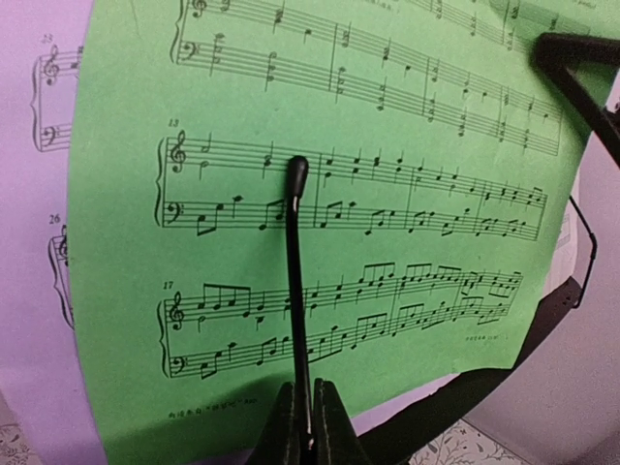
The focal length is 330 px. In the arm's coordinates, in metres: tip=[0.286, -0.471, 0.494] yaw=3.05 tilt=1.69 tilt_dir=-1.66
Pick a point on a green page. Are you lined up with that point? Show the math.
Green page: at (442, 152)
Going straight down, the gripper lands at: (308, 395)
Gap right in the picture ≈ 0.046 m
Gap up in the picture ≈ 0.051 m
Picture right, in the arm's axes = (cos(yaw), sin(yaw)) = (cos(3.05), sin(3.05)) = (-0.996, 0.091)
Picture up, in the arm's axes = (-sin(yaw), cos(yaw)) = (-0.091, -0.996)
Move = gap right × picture right + gap up × picture up = 0.046 × (-0.996, 0.091) + 0.051 × (-0.091, -0.996) = (-0.050, -0.047) m
Target = tip + move = (0.286, -0.471) + (-0.050, -0.047) = (0.236, -0.518) m
Distance to move = √((-0.050)² + (-0.047)²) = 0.069 m
Lined up (within 0.02 m)? 0.069 ≥ 0.02, so no
